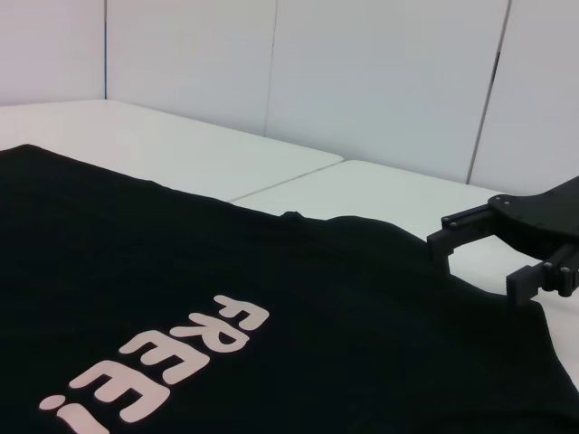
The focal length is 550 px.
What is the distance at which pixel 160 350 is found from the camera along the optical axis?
0.353 m

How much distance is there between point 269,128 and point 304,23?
0.192 meters

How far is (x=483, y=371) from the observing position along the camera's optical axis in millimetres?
370

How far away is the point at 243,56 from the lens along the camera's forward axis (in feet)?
3.243

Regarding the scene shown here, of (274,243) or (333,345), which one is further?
(274,243)

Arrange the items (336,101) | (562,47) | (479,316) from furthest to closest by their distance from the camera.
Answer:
(336,101) → (562,47) → (479,316)

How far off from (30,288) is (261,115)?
66.2 cm

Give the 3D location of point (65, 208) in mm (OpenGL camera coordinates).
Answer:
(-221, 12, -565)

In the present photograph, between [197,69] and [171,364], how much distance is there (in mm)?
794

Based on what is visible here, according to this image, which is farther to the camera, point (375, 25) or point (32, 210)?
point (375, 25)

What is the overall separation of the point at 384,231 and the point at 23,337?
363 millimetres

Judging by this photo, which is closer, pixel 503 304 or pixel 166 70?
pixel 503 304

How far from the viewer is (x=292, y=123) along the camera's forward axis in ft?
3.227

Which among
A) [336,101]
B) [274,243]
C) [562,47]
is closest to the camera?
[274,243]

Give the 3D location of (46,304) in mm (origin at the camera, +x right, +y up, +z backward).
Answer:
(-167, -60, -394)

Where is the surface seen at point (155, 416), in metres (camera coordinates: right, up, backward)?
(-0.069, -0.106, -0.298)

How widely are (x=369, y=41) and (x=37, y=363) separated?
71.8 cm

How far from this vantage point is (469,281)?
1.676 ft

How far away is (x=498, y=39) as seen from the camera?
0.790m

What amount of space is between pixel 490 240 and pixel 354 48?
42.3cm

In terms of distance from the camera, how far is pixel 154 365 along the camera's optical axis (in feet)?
1.110

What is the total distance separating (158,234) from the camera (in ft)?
1.739

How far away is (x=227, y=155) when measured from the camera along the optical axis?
0.847 metres
